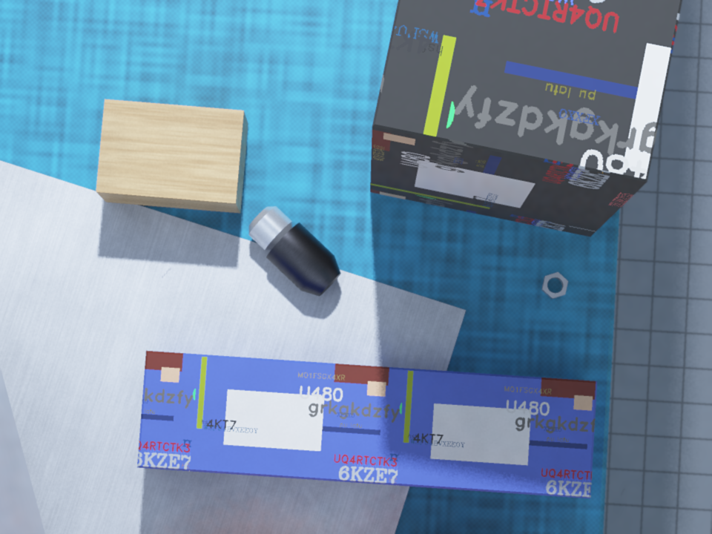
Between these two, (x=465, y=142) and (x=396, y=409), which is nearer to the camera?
(x=465, y=142)

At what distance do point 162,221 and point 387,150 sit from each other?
15.7 centimetres

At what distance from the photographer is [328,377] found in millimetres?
840

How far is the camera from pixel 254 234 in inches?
34.18

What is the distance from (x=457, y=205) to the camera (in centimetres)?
87.1

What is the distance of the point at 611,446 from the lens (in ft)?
5.662

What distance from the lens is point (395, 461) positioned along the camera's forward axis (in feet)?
2.745

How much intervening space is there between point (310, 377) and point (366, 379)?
22 mm

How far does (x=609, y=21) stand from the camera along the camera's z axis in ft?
2.336

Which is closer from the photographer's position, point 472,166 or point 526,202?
point 472,166

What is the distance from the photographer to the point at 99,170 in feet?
2.793

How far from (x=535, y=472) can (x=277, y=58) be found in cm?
20.5

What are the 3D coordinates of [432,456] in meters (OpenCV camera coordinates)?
(0.030, 0.074, 0.837)

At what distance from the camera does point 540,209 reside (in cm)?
83.0

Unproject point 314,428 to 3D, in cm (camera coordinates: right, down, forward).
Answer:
(-1.6, 6.3, 83.8)

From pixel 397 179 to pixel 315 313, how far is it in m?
0.082

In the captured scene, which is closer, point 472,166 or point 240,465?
point 472,166
